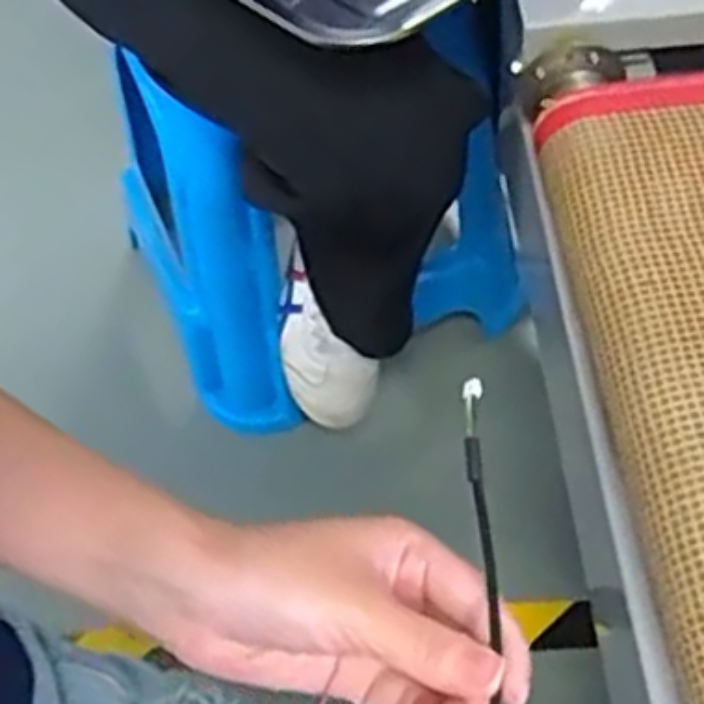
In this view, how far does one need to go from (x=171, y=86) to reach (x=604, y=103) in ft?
1.08

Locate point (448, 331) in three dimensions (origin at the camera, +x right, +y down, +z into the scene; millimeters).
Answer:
(102, -22, 1210)

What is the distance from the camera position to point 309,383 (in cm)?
104.4

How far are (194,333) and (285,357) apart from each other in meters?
0.13

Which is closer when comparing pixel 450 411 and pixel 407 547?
pixel 407 547

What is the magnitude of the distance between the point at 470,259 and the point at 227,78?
479mm

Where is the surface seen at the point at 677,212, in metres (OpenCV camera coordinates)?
(0.166, -0.071, 0.572)

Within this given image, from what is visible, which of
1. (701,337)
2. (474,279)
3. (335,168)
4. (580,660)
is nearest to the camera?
(701,337)

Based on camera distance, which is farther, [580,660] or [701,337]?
[580,660]

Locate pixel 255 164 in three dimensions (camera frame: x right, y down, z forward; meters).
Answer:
(-0.064, -0.125, 0.771)

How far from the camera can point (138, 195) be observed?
3.900ft

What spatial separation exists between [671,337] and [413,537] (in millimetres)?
199

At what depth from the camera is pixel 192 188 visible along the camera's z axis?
1.03m

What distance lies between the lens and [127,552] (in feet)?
1.30

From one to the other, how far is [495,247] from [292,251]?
22.5 cm

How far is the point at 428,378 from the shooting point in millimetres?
1224

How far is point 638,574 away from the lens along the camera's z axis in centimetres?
50.4

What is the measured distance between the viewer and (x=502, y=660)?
1.216 ft

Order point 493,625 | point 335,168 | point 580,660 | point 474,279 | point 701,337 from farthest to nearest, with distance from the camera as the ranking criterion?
point 474,279, point 580,660, point 335,168, point 701,337, point 493,625

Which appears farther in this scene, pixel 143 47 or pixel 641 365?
pixel 143 47

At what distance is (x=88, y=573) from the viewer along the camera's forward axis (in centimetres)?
40.3

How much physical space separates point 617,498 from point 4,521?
26.1 centimetres

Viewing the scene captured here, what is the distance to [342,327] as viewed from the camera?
1.01 metres
